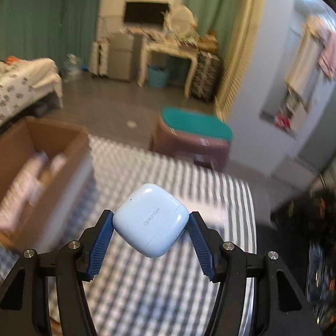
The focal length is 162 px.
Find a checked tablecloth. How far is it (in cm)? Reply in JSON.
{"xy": [151, 289], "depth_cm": 20.0}
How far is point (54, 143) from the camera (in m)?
0.295
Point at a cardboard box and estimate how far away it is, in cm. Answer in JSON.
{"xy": [19, 153], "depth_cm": 28.2}
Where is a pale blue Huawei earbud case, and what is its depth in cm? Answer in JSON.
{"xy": [151, 223], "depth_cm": 10.5}
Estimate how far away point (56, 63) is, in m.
2.491
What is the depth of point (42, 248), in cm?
16.9
